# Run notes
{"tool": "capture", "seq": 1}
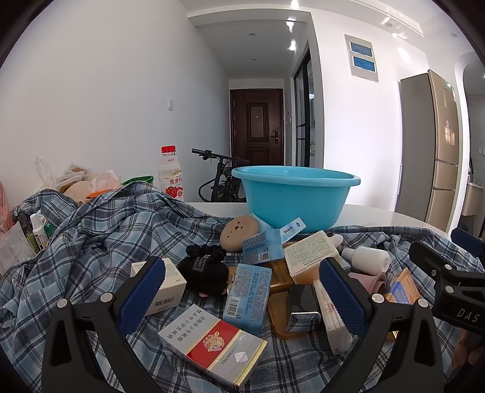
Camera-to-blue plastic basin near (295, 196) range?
I'd estimate 0.317 metres.
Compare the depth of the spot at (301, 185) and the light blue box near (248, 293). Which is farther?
The spot at (301, 185) is the farther one.
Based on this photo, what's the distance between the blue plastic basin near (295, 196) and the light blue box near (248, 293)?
Best guess: 0.192 metres.
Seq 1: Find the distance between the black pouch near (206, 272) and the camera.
Looks like 0.212 metres.
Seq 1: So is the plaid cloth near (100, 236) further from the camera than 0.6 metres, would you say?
No.
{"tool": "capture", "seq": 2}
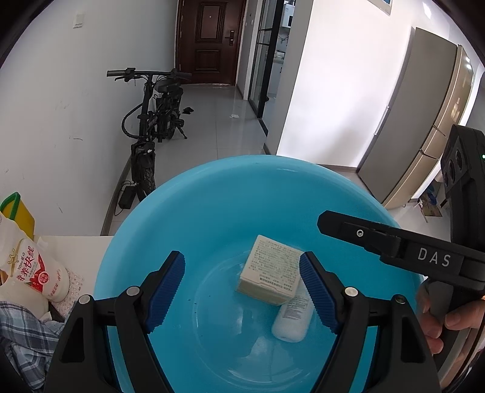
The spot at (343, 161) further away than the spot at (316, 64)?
Yes.
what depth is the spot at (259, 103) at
About 2.131 metres from the camera.
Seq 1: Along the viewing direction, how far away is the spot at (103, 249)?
Roughly 0.250 metres.
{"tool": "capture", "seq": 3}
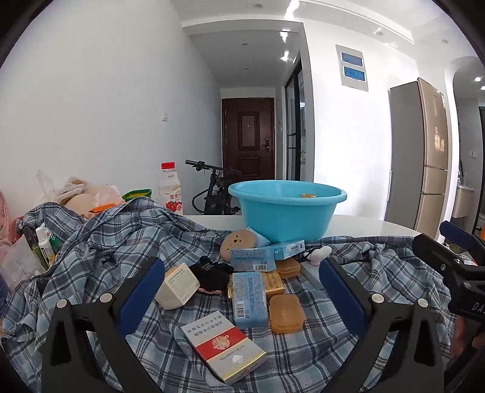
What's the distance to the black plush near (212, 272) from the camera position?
0.262 metres or so.
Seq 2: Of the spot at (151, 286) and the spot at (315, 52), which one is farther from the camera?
The spot at (315, 52), it's more distant.
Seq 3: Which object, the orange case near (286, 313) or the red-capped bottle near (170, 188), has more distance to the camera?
The red-capped bottle is farther.
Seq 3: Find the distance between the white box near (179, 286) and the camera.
About 0.219 metres from the camera.
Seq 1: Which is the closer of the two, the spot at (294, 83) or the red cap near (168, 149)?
That would be the red cap near (168, 149).
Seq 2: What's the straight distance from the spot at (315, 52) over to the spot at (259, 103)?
Around 1.377 metres.
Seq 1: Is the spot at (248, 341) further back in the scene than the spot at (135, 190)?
No.
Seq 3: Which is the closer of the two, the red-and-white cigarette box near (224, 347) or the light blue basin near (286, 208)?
The red-and-white cigarette box is in front.
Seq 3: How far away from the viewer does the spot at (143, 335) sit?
0.161 metres or so.
